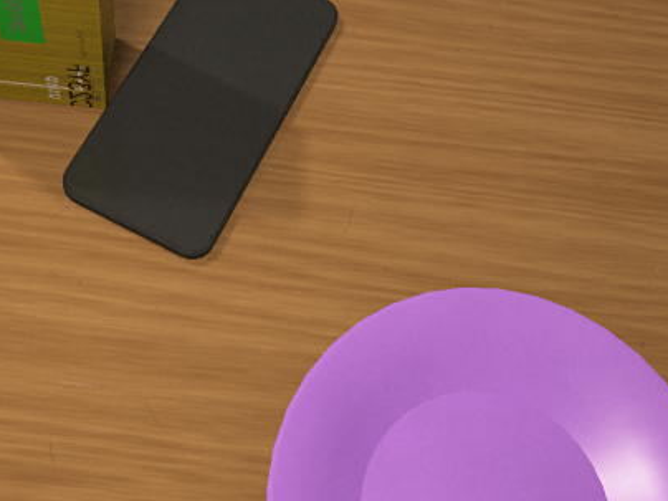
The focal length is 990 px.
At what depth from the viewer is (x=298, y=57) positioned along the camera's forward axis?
18.67 inches

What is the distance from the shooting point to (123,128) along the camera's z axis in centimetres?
44.4

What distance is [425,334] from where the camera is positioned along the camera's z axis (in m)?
0.43

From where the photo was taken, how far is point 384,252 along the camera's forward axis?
0.46 metres

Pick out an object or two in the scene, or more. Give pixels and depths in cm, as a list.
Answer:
- phone (200, 104): 45.6 cm

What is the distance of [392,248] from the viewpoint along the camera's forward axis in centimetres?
45.6

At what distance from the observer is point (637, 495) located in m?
0.43

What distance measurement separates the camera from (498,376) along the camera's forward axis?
0.44 metres

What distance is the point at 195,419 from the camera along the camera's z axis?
0.41 metres
